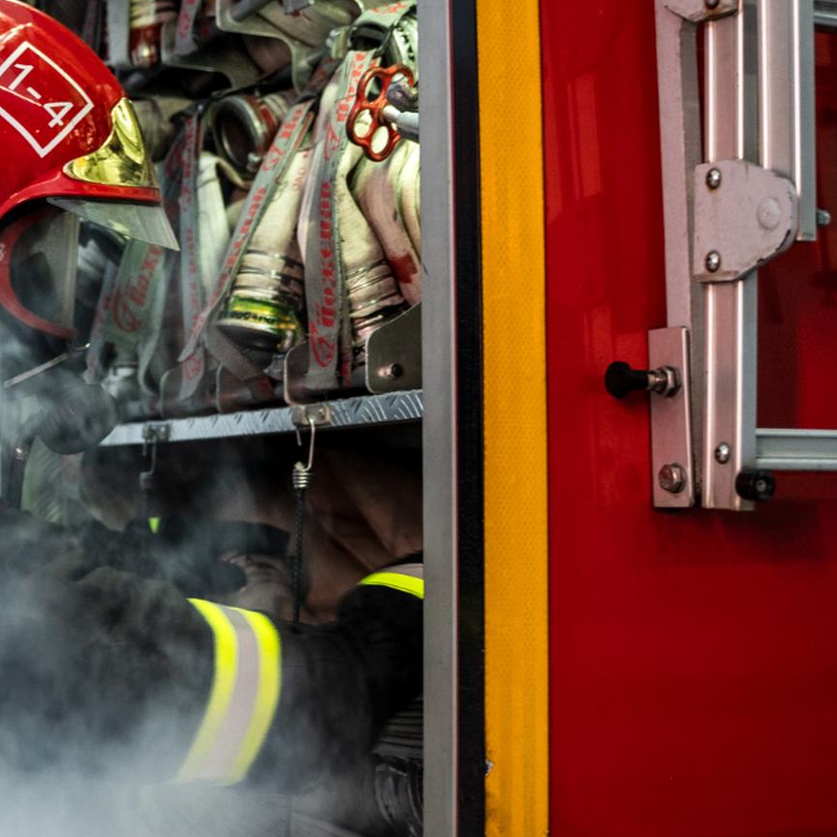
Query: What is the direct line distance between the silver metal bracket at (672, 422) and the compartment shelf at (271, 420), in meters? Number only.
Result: 0.58
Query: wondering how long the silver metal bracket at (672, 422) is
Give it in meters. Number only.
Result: 0.12
